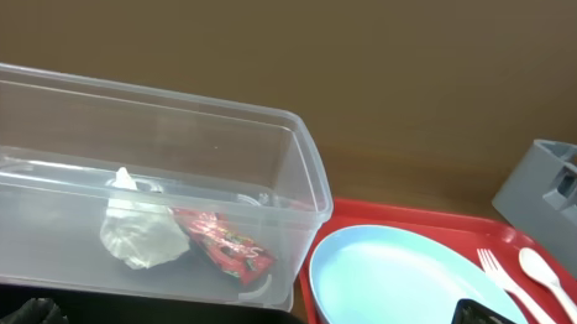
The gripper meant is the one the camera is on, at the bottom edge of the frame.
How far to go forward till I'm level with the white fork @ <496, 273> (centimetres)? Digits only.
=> 25.2
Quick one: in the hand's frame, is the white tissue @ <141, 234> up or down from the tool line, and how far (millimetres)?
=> 78 down
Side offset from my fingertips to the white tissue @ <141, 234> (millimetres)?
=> 78 to the left
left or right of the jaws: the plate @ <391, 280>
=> right
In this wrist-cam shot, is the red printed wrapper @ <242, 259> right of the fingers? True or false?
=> False.
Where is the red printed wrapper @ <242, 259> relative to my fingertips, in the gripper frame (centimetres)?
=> 1.1 to the left, then 10.2 down, then 15.7 forward
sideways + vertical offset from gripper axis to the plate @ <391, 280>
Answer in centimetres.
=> 12.3 to the right, then 17.7 down
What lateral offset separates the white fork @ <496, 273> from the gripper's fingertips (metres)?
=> 0.241 to the right
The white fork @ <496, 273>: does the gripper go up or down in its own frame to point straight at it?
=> down
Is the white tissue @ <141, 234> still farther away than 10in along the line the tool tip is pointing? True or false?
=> False.
